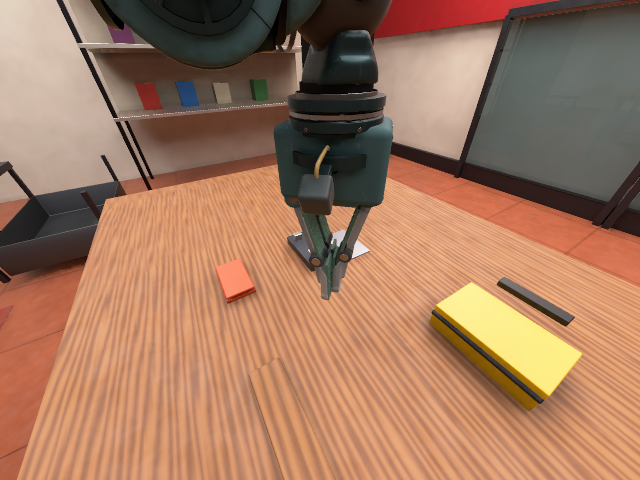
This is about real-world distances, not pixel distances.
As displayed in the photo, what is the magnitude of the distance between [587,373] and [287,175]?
516mm

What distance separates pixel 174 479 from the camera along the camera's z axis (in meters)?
0.269

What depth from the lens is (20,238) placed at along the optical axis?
5.904 feet

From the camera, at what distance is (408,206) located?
0.776 m

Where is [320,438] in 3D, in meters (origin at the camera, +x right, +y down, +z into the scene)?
(0.001, 0.249, 0.296)

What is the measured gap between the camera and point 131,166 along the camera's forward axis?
315.8cm

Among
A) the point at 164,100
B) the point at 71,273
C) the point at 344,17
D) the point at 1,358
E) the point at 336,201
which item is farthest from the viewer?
the point at 164,100

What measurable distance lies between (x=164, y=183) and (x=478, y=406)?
3685 mm

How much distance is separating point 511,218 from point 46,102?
16.016 feet

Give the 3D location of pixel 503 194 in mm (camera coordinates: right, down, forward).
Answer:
(2023, -502, 2604)

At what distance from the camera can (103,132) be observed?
9.379 ft

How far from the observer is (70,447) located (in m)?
0.294

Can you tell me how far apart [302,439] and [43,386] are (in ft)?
5.163

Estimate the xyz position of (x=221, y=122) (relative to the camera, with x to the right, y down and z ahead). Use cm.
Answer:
(-143.5, -171.2, 344.0)

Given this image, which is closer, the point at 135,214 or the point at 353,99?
the point at 353,99

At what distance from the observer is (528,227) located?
2.074 metres

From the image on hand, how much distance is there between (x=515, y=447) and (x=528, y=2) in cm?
326.7

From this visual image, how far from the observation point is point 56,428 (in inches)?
12.22

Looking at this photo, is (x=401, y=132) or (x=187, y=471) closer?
(x=187, y=471)

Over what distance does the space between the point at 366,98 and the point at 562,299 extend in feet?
1.846

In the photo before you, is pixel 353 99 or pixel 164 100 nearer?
pixel 353 99

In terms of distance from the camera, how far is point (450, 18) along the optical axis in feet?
8.366

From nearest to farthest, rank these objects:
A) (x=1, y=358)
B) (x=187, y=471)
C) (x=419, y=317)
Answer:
(x=187, y=471) → (x=419, y=317) → (x=1, y=358)
